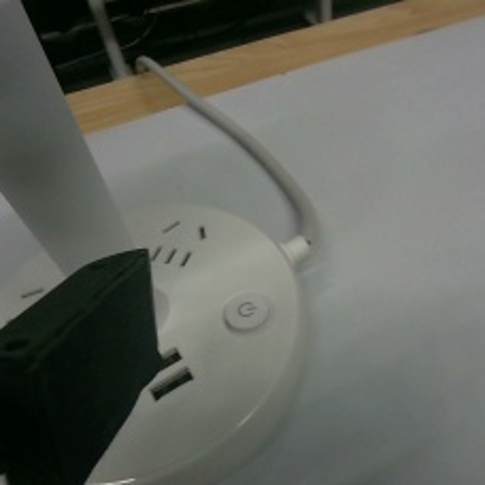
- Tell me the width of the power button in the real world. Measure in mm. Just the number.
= 15
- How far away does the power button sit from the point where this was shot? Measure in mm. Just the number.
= 160
